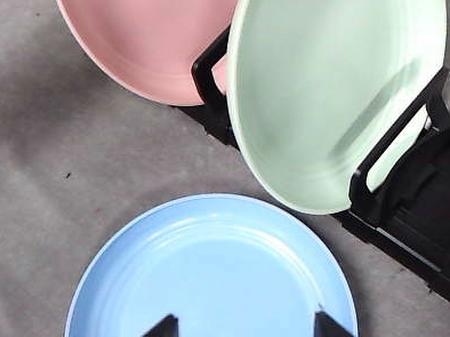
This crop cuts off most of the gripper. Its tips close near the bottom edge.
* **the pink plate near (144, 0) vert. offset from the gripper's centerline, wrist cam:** Up: 8 cm.
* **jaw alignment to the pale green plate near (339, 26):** Right: 6 cm, up: 6 cm.
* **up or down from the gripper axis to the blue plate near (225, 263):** Down.
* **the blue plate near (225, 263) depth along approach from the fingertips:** 24 cm.
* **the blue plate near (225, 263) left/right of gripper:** Left.
